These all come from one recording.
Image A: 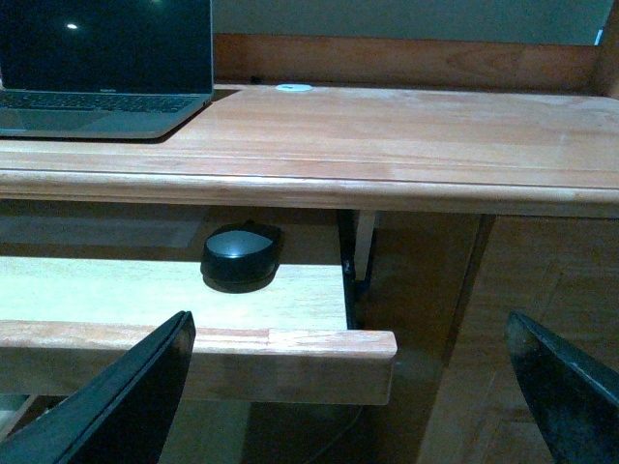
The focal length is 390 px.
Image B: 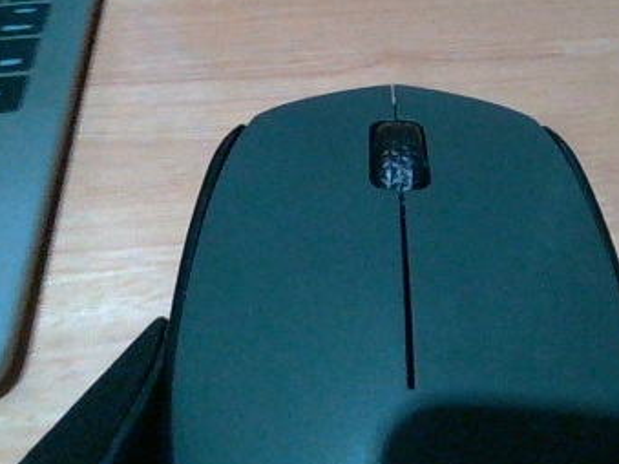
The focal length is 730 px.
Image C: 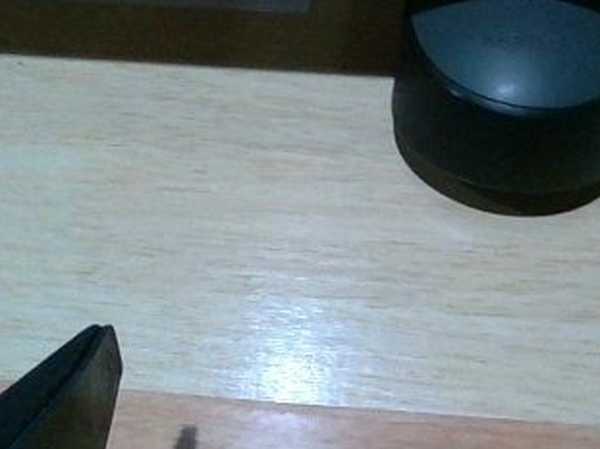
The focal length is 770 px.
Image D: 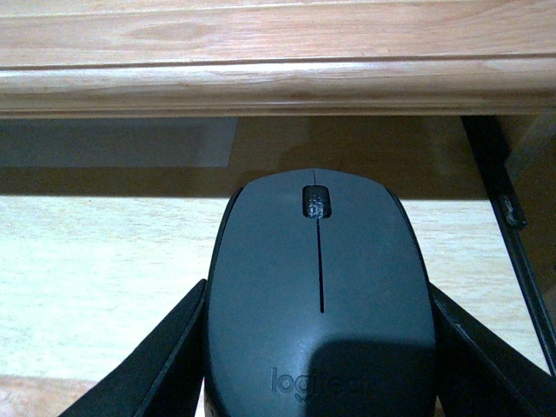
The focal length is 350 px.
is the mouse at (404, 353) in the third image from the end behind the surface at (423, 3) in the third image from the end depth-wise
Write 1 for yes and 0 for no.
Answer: 0
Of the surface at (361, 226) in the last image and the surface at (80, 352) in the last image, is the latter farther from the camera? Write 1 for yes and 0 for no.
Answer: 1
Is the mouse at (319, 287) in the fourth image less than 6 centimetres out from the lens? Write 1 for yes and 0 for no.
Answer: 0
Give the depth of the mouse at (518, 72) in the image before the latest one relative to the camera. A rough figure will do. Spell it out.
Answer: seventeen centimetres
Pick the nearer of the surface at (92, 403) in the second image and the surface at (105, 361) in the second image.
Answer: the surface at (92, 403) in the second image
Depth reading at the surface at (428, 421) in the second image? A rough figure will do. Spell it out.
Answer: eight centimetres
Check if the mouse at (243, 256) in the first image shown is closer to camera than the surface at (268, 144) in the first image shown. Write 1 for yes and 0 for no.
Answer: 1
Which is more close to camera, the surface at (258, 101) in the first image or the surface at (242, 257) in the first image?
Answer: the surface at (242, 257) in the first image
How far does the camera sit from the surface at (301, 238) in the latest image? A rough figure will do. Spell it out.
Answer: nine centimetres
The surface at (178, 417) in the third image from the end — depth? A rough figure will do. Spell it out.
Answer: eight centimetres
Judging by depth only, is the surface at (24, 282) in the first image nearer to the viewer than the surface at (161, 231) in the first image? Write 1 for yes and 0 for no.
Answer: 1
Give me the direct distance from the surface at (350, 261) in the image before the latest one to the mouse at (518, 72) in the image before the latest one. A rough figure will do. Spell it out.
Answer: six centimetres
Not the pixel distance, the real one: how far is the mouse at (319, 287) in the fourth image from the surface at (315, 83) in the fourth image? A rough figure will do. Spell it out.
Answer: eight centimetres
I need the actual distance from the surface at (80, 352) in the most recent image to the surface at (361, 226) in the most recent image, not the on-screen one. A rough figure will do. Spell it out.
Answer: fourteen centimetres
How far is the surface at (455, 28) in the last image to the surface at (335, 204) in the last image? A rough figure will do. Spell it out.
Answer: nine centimetres
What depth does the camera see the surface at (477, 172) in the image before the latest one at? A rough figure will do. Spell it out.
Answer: eighteen centimetres
